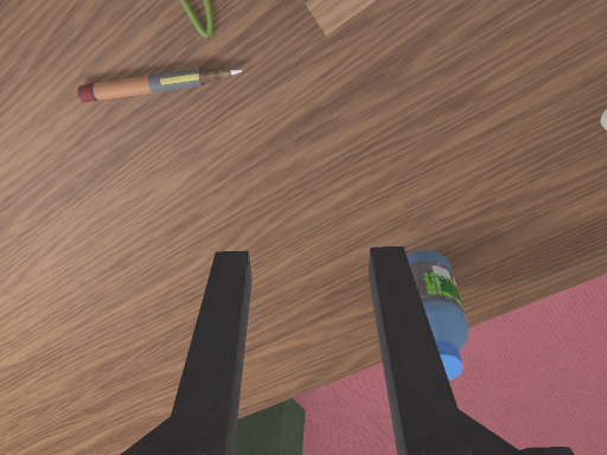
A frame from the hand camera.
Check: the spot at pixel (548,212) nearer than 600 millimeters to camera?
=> yes
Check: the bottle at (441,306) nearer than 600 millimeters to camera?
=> yes
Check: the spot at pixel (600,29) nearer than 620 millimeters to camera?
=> yes
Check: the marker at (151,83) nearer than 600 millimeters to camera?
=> yes
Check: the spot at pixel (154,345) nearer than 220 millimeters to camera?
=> no
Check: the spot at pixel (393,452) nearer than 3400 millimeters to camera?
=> yes
